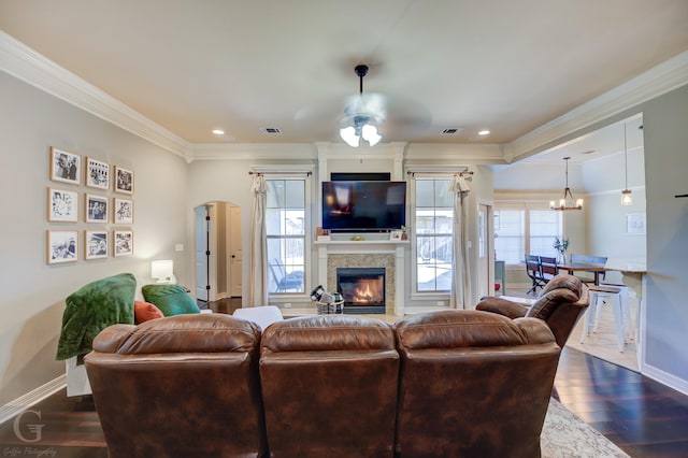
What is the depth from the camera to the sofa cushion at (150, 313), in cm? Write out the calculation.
Opposite edges: (134, 313), (163, 314)
Physical size across the line of sight ≈ 24.9 cm
Apparent size = sqrt((163 - 134)^2 + (314 - 313)^2) = 29 px
Focal length ≈ 280 px
Distance from the camera = focal length * physical size / apparent size = 280 * 24.9 / 29 = 240.4 cm
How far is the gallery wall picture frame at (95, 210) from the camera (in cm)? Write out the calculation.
Opposite edges: (96, 195), (96, 223)
Physical size across the line of sight ≈ 29.6 cm
Apparent size = 223 - 195 = 28 px
Distance from the camera = focal length * physical size / apparent size = 280 * 29.6 / 28 = 296.0 cm
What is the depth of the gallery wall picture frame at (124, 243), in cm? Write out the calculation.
Opposite edges: (122, 230), (122, 256)
Physical size across the line of sight ≈ 31.0 cm
Apparent size = 256 - 230 = 26 px
Distance from the camera = focal length * physical size / apparent size = 280 * 31.0 / 26 = 333.8 cm
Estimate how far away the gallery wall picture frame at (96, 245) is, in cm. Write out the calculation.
Opposite edges: (96, 230), (96, 259)
Physical size across the line of sight ≈ 30.8 cm
Apparent size = 259 - 230 = 29 px
Distance from the camera = focal length * physical size / apparent size = 280 * 30.8 / 29 = 297.4 cm
